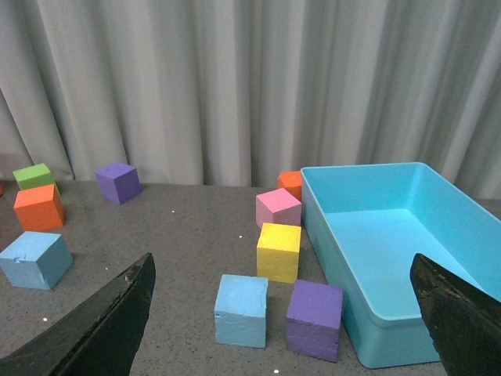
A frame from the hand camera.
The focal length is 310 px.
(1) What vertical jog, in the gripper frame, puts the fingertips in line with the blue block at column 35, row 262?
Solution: down 22.2 cm
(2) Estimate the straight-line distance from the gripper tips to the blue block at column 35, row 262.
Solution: roughly 44.2 cm
